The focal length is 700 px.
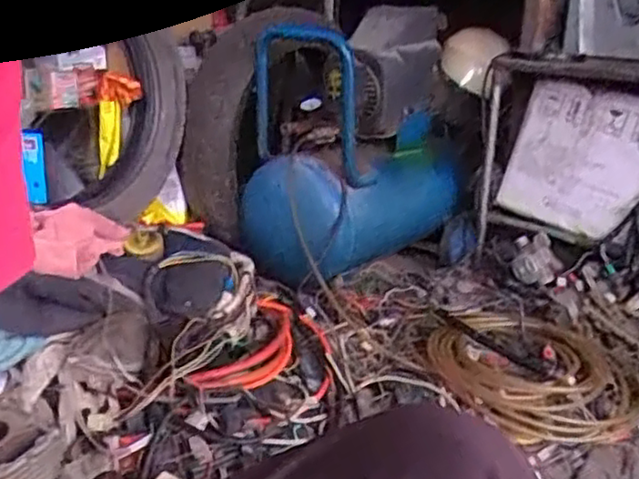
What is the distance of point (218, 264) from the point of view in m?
1.256

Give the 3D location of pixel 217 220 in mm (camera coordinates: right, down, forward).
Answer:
(-217, -40, 1466)

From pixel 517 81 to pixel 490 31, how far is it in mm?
219

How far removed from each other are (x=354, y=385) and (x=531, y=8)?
1.169 metres

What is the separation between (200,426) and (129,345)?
183mm

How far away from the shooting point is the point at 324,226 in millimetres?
1350

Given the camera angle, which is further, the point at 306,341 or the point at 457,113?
the point at 457,113

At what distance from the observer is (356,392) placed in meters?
1.070

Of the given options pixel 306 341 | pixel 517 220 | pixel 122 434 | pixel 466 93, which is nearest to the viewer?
pixel 122 434

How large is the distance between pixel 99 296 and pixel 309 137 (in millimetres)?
543

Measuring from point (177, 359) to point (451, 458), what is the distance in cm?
82.4

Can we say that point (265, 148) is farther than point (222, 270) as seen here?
Yes

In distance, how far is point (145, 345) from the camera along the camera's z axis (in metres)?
1.063

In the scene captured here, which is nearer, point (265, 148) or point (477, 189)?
point (265, 148)

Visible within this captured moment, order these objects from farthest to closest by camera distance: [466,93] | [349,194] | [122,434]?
[466,93] → [349,194] → [122,434]

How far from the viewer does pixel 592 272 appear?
5.017ft

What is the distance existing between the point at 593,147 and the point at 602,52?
24.5cm

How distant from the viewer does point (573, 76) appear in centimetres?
161.0

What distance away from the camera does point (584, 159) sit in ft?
5.007

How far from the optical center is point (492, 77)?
5.419 feet

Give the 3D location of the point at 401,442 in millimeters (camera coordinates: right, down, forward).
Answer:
(33, 81, 281)

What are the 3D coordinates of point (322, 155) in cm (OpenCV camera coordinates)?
(0.6, -17.8, 146.6)

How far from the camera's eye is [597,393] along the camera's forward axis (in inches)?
45.22
